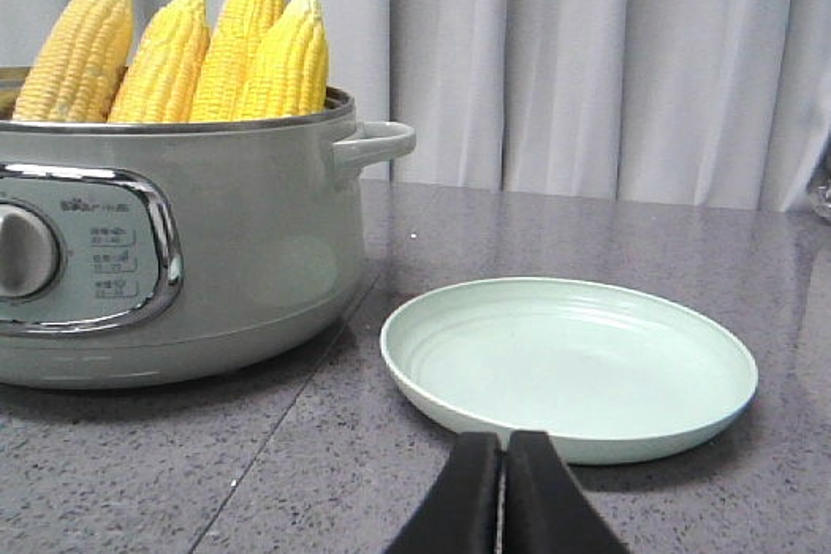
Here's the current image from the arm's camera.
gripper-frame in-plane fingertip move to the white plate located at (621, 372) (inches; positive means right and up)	(+3, -5)
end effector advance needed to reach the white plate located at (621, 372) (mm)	285
